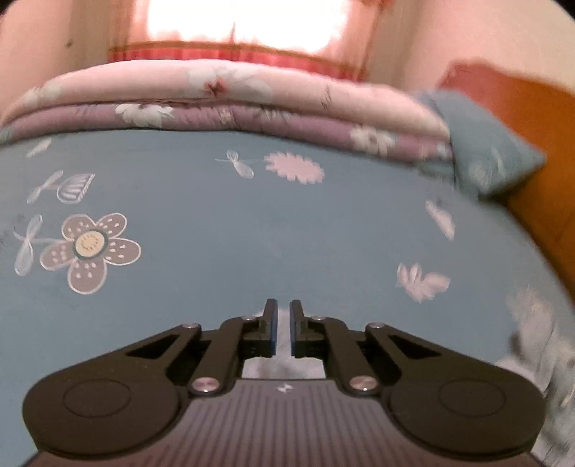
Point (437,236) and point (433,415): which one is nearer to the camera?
Point (433,415) is closest.
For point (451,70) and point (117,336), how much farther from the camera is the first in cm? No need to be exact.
88 cm.
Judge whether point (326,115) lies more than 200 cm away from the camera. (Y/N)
N.
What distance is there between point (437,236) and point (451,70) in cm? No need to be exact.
I get 134 cm.
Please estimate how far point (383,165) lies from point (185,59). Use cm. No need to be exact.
I get 177 cm.
